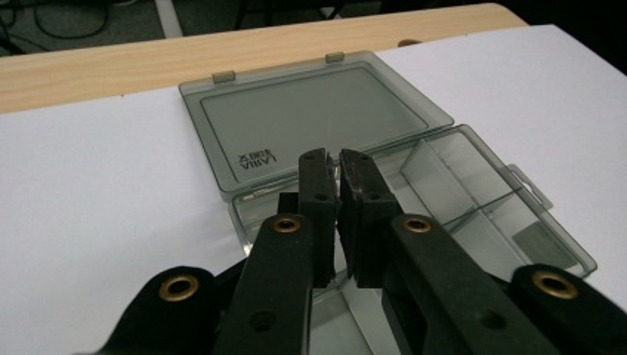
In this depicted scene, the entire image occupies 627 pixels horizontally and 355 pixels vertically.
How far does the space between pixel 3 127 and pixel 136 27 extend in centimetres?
126.5

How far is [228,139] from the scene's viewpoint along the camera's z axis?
0.24 meters

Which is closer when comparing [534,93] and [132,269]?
[132,269]

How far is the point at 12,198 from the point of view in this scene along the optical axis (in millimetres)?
202

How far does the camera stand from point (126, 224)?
0.21 metres

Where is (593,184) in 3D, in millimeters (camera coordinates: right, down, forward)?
(265, 6, 302)

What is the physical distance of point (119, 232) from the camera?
20.5cm

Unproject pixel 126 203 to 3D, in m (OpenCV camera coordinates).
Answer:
(-0.128, 0.018, 0.218)

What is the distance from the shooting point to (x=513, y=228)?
0.24 metres

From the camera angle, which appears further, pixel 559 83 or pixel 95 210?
pixel 559 83

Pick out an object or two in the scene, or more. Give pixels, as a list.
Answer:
- box [473,193]

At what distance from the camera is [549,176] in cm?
29.6

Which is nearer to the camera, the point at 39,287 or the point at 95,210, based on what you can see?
the point at 39,287

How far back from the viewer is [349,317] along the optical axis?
0.653 feet

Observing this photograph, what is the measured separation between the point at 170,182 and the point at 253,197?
0.07 m

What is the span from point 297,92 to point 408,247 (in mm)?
243

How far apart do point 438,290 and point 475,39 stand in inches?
17.63

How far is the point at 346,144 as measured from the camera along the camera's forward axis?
264 millimetres
